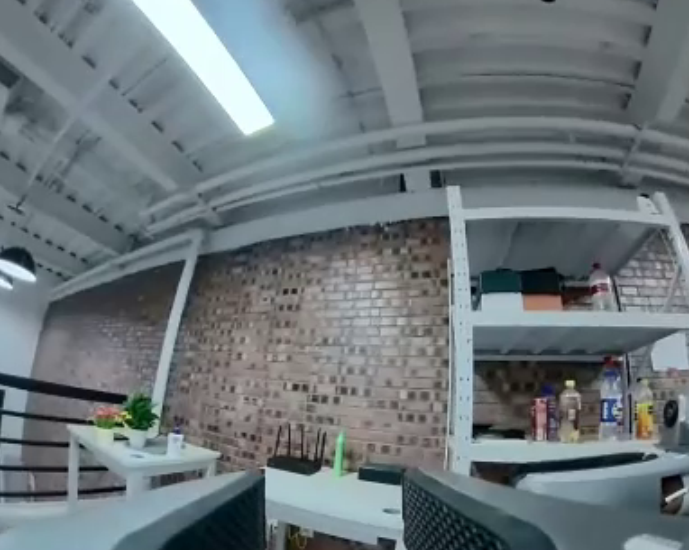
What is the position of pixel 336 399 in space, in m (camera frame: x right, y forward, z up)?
(-0.046, 1.461, -0.720)

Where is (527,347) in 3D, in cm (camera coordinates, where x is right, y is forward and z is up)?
(84.4, 108.2, -29.3)

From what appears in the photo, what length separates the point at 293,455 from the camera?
4.445 ft

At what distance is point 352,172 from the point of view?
1923 millimetres

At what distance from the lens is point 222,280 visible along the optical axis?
7.328 feet

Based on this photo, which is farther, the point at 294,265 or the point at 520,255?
the point at 294,265

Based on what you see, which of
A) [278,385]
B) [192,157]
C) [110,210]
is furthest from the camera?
[110,210]

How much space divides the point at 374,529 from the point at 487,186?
85.11 inches

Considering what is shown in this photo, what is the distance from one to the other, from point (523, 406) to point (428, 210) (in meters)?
1.39

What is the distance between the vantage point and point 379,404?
1.38 m

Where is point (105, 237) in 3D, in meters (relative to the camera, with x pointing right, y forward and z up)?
(-3.037, 2.891, 0.652)

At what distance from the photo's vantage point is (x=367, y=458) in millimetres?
1240

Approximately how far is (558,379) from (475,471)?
0.66m

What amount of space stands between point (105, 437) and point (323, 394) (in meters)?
1.26

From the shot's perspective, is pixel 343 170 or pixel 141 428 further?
pixel 343 170

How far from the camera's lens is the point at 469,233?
113.8 cm

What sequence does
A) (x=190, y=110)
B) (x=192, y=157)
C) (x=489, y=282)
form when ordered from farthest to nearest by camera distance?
(x=192, y=157) → (x=190, y=110) → (x=489, y=282)

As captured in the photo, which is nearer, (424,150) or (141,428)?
(141,428)

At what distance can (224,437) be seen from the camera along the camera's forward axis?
1543mm

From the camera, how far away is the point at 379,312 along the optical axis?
164.7 centimetres

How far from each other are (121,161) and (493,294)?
3.10m

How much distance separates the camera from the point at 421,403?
1316mm

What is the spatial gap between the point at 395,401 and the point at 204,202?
6.907ft
